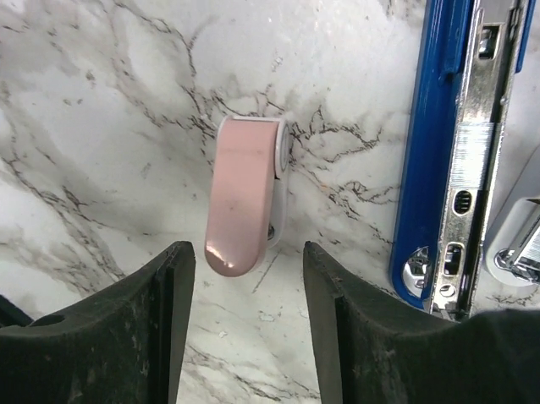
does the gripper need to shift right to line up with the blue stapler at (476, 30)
yes

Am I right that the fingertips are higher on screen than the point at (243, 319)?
Yes.

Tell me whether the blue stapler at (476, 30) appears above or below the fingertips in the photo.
The blue stapler at (476, 30) appears above the fingertips in the photo.

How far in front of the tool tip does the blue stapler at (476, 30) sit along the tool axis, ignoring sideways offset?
0.037 m along the approach axis.

